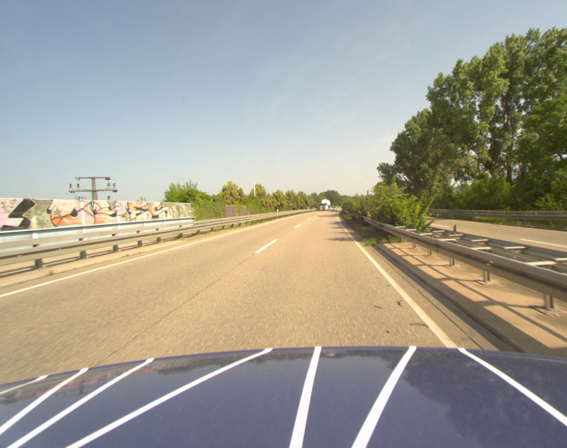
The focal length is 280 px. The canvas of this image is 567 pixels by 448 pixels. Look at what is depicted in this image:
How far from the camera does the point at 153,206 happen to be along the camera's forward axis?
18.0 metres

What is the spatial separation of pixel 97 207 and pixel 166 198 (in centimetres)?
1138

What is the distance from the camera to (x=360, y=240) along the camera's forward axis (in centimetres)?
1304

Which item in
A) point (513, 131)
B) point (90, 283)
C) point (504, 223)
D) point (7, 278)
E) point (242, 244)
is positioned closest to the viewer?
point (90, 283)

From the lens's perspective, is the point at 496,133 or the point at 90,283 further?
the point at 496,133

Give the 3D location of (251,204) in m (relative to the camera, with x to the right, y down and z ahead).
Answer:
(-4.12, -2.75, 39.11)

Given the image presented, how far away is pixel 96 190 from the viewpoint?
44941 millimetres

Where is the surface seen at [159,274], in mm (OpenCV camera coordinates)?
(-3173, 1285, 7944)

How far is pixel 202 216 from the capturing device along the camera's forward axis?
943 inches

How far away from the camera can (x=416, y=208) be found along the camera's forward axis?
424 inches

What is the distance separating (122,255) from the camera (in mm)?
11004

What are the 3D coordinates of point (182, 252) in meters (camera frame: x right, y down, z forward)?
(-3.86, 1.07, 11.72)

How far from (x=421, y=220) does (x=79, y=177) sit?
48.4m

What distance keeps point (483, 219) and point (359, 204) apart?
39.9 feet

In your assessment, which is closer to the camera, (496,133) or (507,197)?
(507,197)

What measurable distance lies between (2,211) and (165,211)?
8949 millimetres

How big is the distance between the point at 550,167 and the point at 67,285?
32.1 meters

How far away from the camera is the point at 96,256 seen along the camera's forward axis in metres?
11.3

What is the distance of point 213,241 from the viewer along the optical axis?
49.6 ft

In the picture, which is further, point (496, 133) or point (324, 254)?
point (496, 133)

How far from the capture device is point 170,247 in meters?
12.9

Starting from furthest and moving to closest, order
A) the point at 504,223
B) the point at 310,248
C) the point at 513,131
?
the point at 513,131
the point at 504,223
the point at 310,248

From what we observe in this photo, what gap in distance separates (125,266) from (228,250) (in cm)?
361
